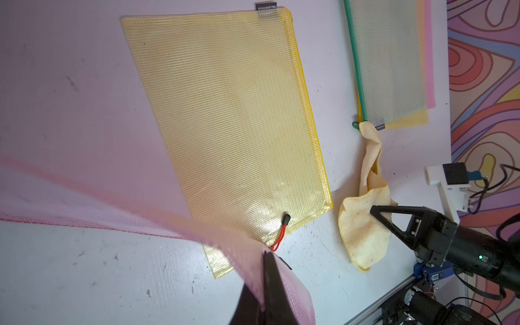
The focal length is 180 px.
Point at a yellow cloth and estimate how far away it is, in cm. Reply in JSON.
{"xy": [365, 235], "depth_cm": 34.5}
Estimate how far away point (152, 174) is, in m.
0.233
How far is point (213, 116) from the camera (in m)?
0.258
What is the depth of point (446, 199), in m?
0.283
